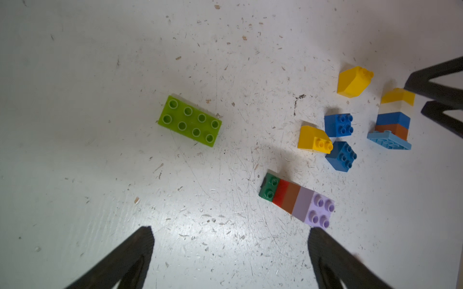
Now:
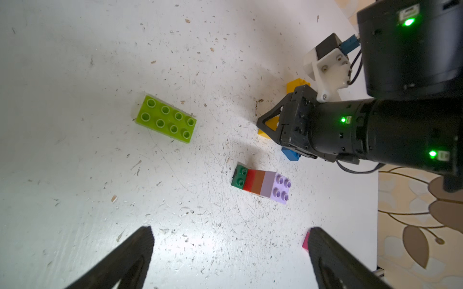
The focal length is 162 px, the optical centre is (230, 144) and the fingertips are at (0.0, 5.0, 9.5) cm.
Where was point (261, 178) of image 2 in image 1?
[294, 193]
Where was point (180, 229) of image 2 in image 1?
[200, 237]
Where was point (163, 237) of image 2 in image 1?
[182, 243]
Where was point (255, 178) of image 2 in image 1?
[288, 191]
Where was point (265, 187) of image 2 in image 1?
[299, 205]
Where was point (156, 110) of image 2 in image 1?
[178, 111]
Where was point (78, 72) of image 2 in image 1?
[106, 74]
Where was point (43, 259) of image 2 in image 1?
[77, 250]
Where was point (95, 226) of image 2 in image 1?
[119, 225]
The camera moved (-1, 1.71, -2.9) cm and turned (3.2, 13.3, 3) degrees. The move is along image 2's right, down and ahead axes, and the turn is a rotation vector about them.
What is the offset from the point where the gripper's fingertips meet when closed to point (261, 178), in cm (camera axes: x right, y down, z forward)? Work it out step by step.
Match in image 1: (294, 193)
Lens distortion: small
With the camera's turn undone = (294, 193) rotated by (-3.2, -13.3, -3) degrees = (257, 197)
Shift in y = 197 - 178 = 19 px
Pixels from centre = 197 - 144 = 53 px
Depth = (focal length · move down - pixels from centre · move ahead) / shift = (162 · 1.71 - 53 · (-2.9)) / 19 = (277.02 - (-153.7)) / 19 = 430.72 / 19 = 22.7 cm
Right of the camera ≈ 4.3 cm
Down from the camera ≈ 4.4 cm
From the fingertips = (right, down, depth) - fingertips = (4.3, 4.4, 22.7) - (0.0, 5.0, 9.5) = (4.3, -0.6, 13.2) cm
Between the fingers? no
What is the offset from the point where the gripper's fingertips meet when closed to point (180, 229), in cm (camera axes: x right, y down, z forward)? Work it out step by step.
Match in image 1: (200, 237)
Lens distortion: small
With the camera's turn undone = (200, 237) rotated by (-3.2, -13.3, -3) degrees = (163, 260)
Shift in y = 260 - 229 = 31 px
Pixels from centre = 260 - 144 = 116 px
Depth = (focal length · move down - pixels from centre · move ahead) / shift = (162 · 1.71 - 116 · (-2.9)) / 31 = (277.02 - (-336.4)) / 31 = 613.42 / 31 = 19.8 cm
Right of the camera ≈ -6.2 cm
Down from the camera ≈ 9.7 cm
From the fingertips = (right, down, depth) - fingertips = (-6.2, 9.7, 19.8) - (0.0, 5.0, 9.5) = (-6.2, 4.7, 10.3) cm
Between the fingers? no
